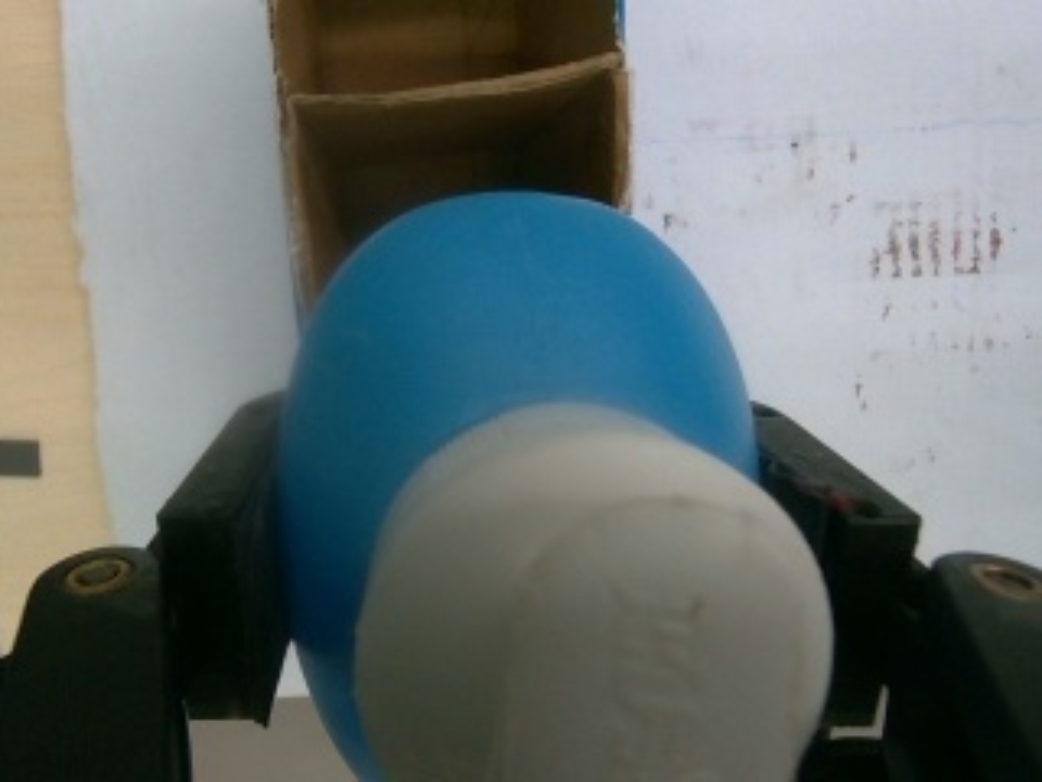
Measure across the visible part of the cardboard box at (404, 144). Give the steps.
Physical size ≈ 9.8 cm
Edges: (283, 155), (627, 124)
Apparent size = √((627 − 283)² + (155 − 124)²) = 345 px
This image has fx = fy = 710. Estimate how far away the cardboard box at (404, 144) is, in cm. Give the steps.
Distance from the camera = focal length × physical size / apparent size = 710 × 9.8 / 345 = 20.2 cm
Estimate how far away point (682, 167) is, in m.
0.371
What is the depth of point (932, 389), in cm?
39.4
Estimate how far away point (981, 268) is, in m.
0.386
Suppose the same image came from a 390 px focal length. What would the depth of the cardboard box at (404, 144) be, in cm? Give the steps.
Distance from the camera = focal length × physical size / apparent size = 390 × 9.8 / 345 = 11.1 cm
